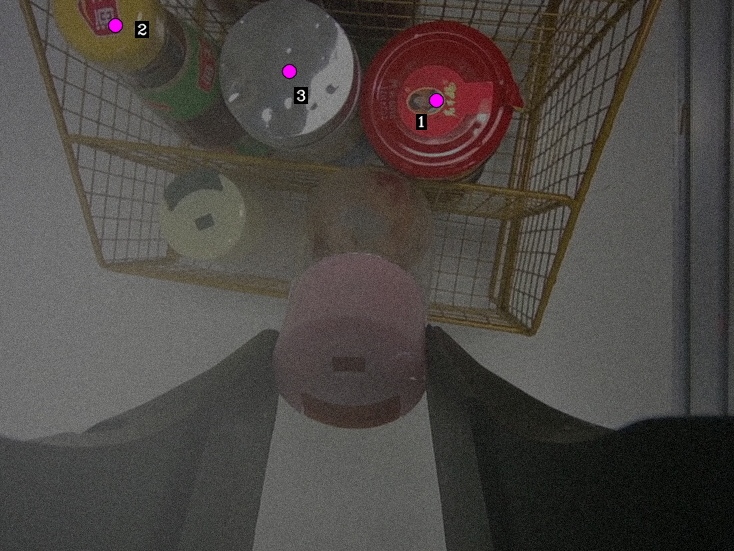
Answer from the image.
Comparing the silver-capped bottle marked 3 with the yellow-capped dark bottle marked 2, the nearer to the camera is the yellow-capped dark bottle.
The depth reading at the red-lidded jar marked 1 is eight inches.
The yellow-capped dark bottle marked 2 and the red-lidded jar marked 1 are five inches apart.
